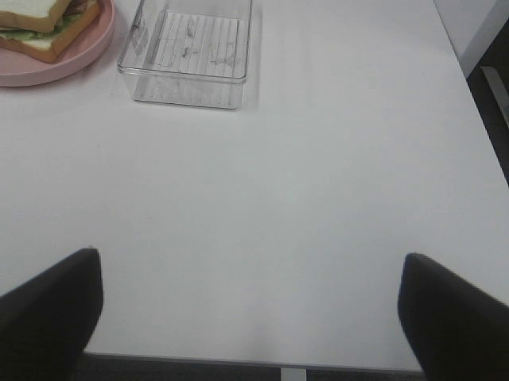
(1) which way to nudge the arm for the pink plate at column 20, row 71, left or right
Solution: Left.
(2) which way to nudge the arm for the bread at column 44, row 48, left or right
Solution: Left.
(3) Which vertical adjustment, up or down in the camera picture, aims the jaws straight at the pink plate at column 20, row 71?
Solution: Up.
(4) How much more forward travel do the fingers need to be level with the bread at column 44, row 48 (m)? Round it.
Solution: About 0.37 metres.
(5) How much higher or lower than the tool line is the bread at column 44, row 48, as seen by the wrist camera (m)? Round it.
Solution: 0.05 metres up.
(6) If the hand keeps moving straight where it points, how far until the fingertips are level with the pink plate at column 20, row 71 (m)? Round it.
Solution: About 0.36 metres.
